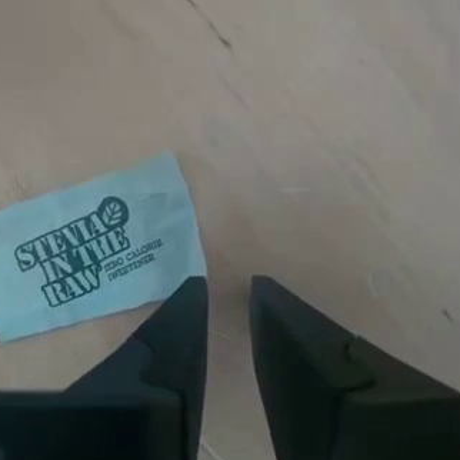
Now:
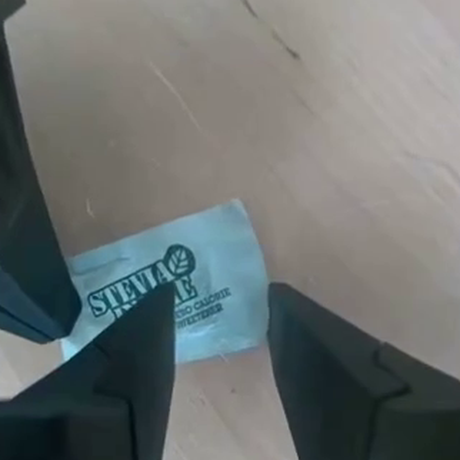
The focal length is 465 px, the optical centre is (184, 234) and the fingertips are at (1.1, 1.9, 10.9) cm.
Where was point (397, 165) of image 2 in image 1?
[314, 150]
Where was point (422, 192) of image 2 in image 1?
[335, 177]
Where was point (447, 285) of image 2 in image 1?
[355, 266]
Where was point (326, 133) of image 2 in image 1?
[251, 116]
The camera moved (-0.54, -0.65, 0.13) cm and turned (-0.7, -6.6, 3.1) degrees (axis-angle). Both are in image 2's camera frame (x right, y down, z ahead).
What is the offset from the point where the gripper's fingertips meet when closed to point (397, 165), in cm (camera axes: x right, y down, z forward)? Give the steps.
In image 1: (314, 150)
Lens distortion: small
Without the rotation = (314, 150) rotated by (0.7, 6.6, -3.1) degrees = (369, 132)
Parallax in y = 132 - 165 = -33 px
Pixels from centre = 132 - 234 = -102 px
Depth = (focal length * move down - pixels from centre * move ahead) / parallax = (465 * (-0.65) - (-102) * 0.13) / (-33) = (-302.25 - (-13.26)) / (-33) = -288.99 / (-33) = 8.8 cm
Right of the camera = (x - centre x) * depth / focal length = (397 - 184) * 8.8 / 465 = 4.0 cm
Down from the camera = (y - centre y) * depth / focal length = (165 - 234) * 8.8 / 465 = -1.3 cm
From the fingertips = (right, down, depth) - fingertips = (4.0, -1.3, 8.8) - (1.1, 1.9, 10.9) = (2.9, -3.2, -2.1) cm
Would closing now pinch that exact spot? no
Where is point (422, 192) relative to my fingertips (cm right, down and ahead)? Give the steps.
In image 1: (335, 177)
Lens distortion: small
Without the rotation = (335, 177) rotated by (0.7, 6.6, -3.1) degrees = (393, 159)
Parallax in y = 159 - 192 = -33 px
Pixels from centre = 159 - 234 = -75 px
Depth = (focal length * move down - pixels from centre * move ahead) / parallax = (465 * (-0.65) - (-75) * 0.13) / (-33) = (-302.25 - (-9.75)) / (-33) = -292.5 / (-33) = 8.9 cm
Right of the camera = (x - centre x) * depth / focal length = (422 - 184) * 8.9 / 465 = 4.6 cm
Down from the camera = (y - centre y) * depth / focal length = (192 - 234) * 8.9 / 465 = -0.8 cm
From the fingertips = (right, down, depth) - fingertips = (4.6, -0.8, 8.9) - (1.1, 1.9, 10.9) = (3.5, -2.7, -2.0) cm
Would closing now pinch that exact spot? no
